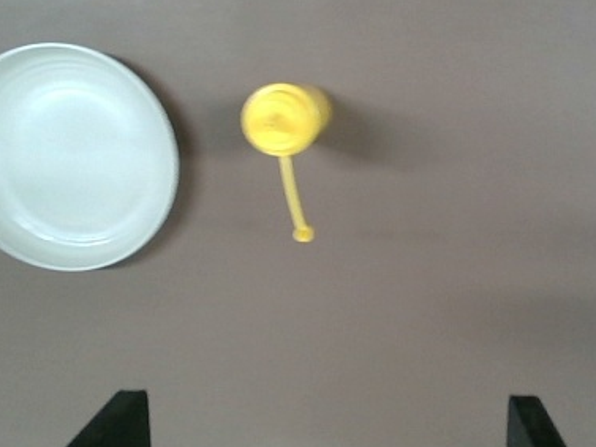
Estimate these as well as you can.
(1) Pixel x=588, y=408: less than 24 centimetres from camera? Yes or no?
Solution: no
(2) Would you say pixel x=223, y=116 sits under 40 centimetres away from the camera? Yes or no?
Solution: no
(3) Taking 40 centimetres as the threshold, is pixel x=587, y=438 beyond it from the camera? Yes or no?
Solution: yes
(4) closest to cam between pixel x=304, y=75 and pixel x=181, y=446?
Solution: pixel x=304, y=75
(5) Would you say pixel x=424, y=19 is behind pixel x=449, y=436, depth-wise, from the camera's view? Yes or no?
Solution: no
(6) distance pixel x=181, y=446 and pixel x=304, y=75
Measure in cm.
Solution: ~37.9 centimetres
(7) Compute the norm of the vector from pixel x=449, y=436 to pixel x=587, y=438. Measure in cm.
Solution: ~13.2 centimetres
